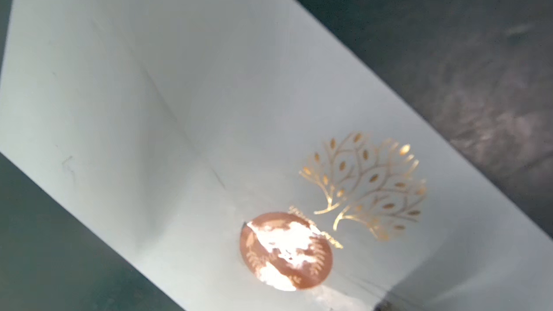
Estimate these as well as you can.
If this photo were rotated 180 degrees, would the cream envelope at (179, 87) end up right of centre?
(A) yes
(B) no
A
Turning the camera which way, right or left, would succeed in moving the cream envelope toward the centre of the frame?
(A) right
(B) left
B
